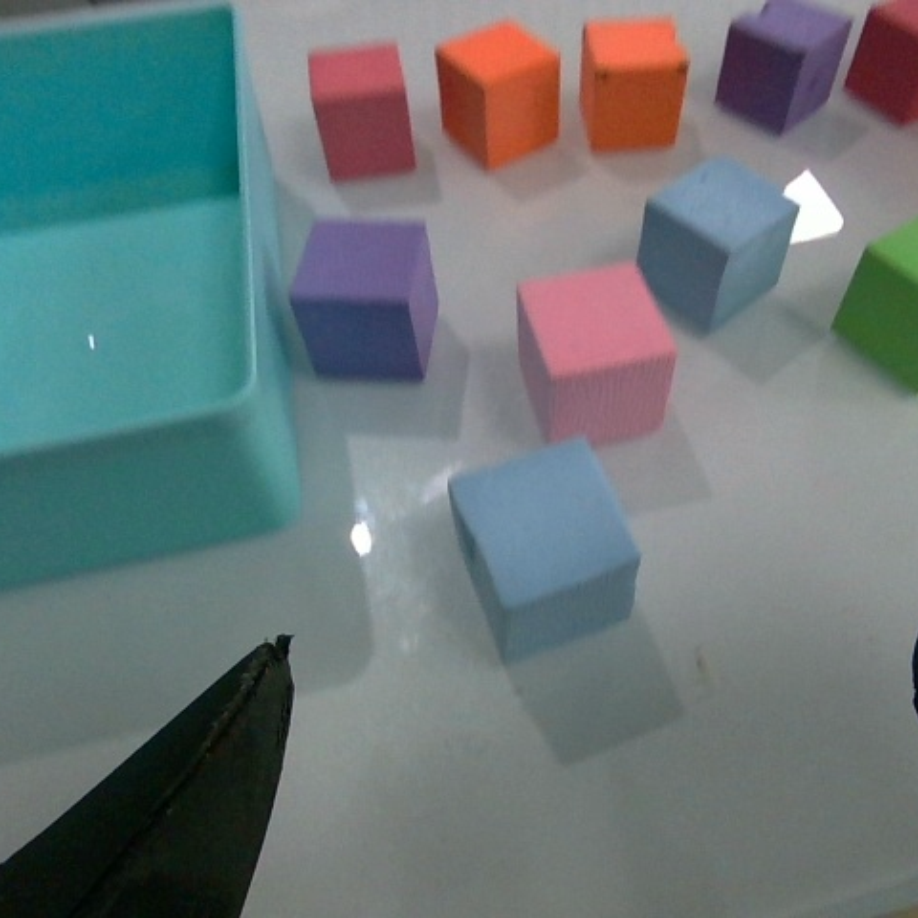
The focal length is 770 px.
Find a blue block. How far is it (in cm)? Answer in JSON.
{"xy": [546, 544], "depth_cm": 28.2}
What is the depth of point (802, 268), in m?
0.455
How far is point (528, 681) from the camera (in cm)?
31.9
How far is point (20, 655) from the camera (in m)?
0.330
